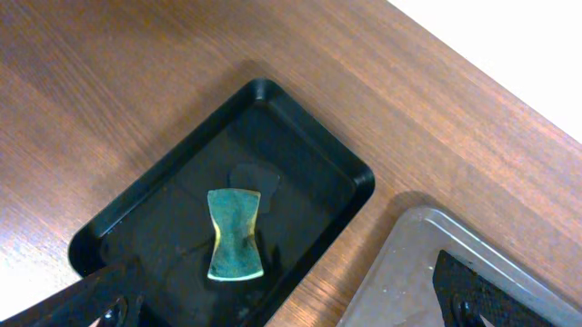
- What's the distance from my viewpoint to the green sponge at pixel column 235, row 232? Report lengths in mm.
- about 301mm
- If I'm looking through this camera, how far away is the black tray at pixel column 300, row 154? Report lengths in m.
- about 0.36m
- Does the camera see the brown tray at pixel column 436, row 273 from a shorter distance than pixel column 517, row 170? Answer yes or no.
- yes
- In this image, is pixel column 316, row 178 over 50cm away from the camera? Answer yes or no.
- no
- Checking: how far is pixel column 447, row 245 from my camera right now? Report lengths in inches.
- about 14in
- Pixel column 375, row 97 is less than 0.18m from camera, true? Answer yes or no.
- no
